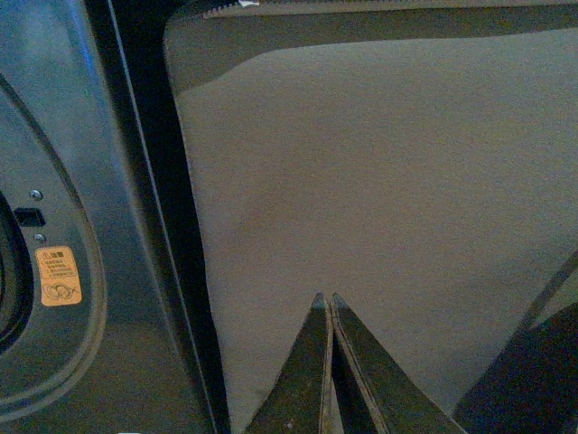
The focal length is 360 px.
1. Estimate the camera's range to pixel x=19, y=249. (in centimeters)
Depth: 27.1 cm.
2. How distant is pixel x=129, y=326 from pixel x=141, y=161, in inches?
Roughly 5.7 in in a straight line.
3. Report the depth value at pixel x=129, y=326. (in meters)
Looks like 0.298 m.
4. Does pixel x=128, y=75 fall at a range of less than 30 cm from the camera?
Yep
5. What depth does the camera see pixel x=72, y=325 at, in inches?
It's 11.9 in away.
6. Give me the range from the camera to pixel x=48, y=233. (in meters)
0.260 m, roughly.
